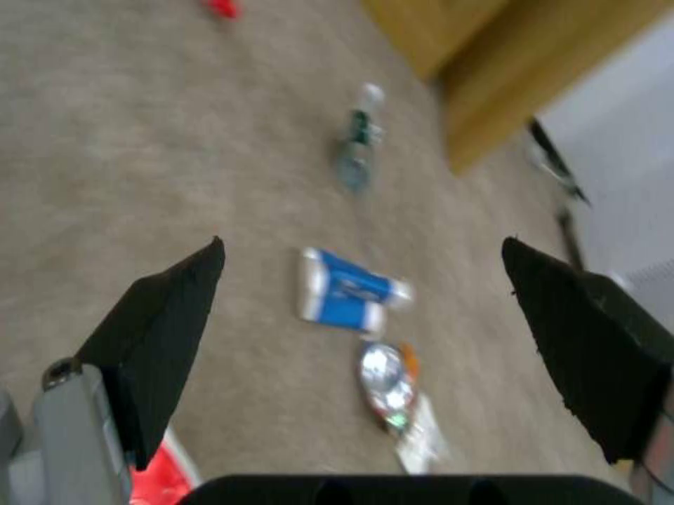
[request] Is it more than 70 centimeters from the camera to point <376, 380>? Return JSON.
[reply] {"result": false}
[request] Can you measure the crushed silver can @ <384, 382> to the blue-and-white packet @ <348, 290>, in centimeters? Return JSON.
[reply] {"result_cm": 9.7}
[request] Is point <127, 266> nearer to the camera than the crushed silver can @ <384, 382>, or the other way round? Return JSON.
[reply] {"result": "point <127, 266>"}
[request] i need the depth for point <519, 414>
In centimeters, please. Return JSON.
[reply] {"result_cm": 62.0}
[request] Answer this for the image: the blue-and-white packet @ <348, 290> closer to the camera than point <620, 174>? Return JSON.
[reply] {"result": true}
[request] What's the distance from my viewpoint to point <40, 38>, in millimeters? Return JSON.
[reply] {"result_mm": 292}
